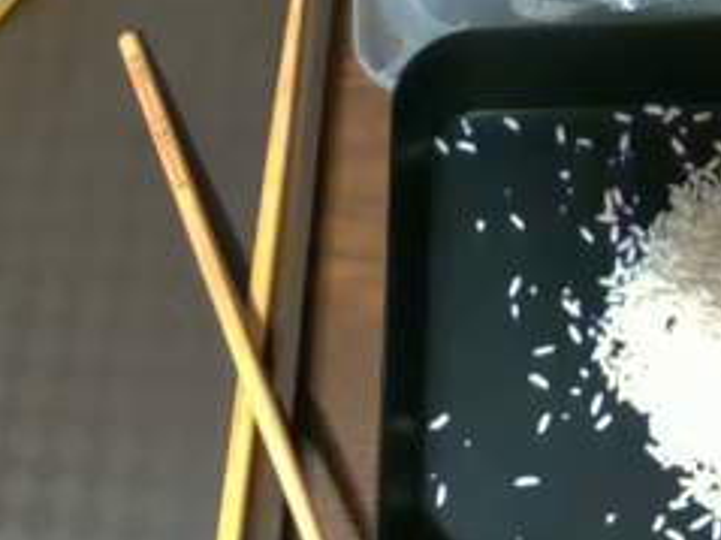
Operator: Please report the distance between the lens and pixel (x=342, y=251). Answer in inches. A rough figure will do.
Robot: 13 inches
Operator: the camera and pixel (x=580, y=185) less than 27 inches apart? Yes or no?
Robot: yes
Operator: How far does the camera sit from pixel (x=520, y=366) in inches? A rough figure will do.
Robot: 12 inches
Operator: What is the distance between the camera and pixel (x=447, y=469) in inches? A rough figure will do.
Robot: 12 inches
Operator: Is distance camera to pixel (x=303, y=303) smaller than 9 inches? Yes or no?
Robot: no
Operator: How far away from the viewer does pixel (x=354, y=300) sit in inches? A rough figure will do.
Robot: 13 inches
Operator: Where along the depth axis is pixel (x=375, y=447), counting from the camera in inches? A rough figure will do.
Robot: 12 inches
